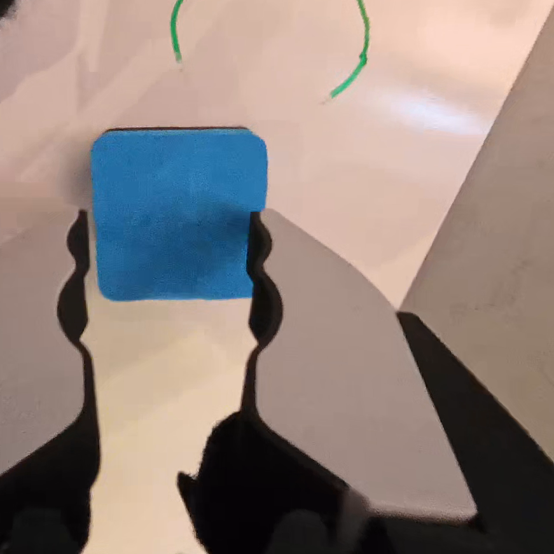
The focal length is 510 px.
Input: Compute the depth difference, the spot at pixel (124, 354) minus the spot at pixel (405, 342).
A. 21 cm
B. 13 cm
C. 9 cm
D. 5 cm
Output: C. 9 cm
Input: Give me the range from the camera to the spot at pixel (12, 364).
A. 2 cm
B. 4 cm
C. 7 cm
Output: C. 7 cm
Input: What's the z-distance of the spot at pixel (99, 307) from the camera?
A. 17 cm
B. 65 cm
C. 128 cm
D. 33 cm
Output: A. 17 cm
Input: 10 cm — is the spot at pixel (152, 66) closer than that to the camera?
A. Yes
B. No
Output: B. No
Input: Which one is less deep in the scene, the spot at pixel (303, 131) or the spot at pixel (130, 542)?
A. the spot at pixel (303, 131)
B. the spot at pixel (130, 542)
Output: A. the spot at pixel (303, 131)
